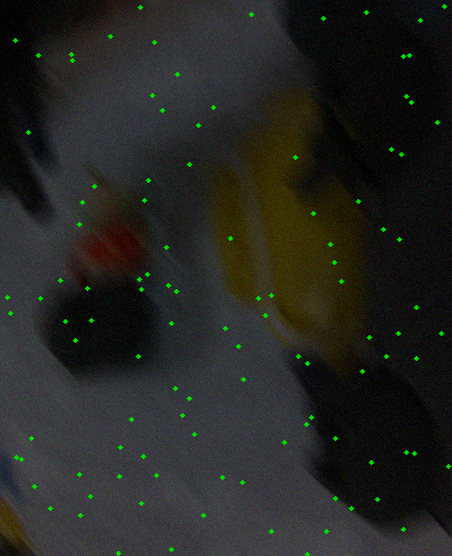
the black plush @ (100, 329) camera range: 152 millimeters
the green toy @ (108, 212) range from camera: 195 millimeters
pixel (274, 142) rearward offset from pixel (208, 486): 54 millimeters
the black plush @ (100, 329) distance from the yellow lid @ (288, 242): 139 millimeters
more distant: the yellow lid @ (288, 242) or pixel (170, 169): Pixel (170, 169)
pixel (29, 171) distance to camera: 110 millimeters
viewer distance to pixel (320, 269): 163 millimeters
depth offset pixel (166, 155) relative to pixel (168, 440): 91 millimeters
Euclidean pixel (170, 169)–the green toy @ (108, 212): 93 millimeters
